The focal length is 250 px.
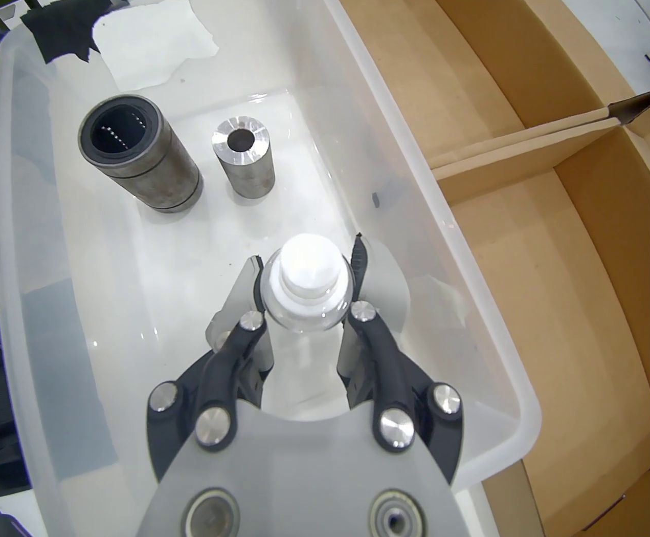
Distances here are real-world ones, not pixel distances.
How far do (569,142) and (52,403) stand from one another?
1.449ft

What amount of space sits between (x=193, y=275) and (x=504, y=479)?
258 millimetres

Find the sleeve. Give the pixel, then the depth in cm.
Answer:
(140, 156), 12.9 cm

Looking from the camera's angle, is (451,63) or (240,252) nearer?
(240,252)

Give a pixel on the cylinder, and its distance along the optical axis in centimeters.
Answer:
[245, 161], 15.6 centimeters

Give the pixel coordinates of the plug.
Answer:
(309, 264)

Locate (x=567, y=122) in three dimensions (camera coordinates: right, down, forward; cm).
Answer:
(18.1, -10.8, 16.7)

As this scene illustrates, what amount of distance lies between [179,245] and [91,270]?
0.233 feet

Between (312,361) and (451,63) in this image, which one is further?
(451,63)

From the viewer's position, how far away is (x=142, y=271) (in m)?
0.186

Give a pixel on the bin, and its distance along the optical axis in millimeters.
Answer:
[396, 166], 124 millimeters

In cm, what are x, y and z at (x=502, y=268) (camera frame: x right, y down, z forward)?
(15.6, 0.0, 21.5)

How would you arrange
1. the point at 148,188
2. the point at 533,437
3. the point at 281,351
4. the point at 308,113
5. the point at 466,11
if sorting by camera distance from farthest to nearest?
1. the point at 466,11
2. the point at 308,113
3. the point at 281,351
4. the point at 148,188
5. the point at 533,437

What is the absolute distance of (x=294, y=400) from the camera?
18.5 centimetres

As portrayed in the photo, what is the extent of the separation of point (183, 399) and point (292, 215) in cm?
16.1

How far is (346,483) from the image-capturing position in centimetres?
5.0

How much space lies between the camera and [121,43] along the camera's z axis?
0.451 ft

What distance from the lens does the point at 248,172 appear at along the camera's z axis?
16.5 centimetres

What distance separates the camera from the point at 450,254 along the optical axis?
109 millimetres

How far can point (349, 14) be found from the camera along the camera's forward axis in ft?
0.806

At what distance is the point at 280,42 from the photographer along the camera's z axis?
7.07 inches
